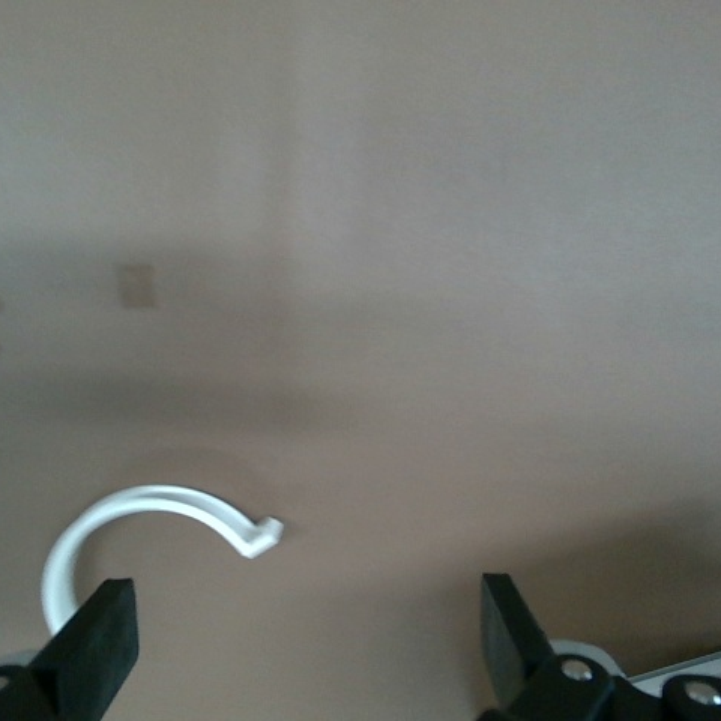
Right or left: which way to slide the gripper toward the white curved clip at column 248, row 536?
Left.

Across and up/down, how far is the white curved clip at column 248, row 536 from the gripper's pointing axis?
Left: 2 inches and down: 3 inches.

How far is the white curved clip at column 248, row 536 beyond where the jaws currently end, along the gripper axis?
9 inches.

